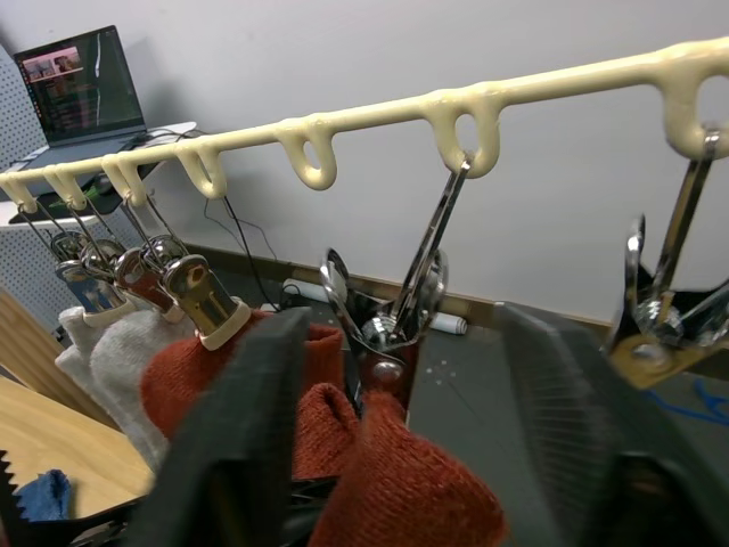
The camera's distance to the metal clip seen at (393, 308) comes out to 114mm.
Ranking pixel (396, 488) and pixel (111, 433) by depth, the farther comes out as pixel (111, 433).
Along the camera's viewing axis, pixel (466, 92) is 101mm out.
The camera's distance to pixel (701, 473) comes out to 60mm.
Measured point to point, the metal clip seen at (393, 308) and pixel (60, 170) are 129mm apart.
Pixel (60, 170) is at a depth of 155mm.
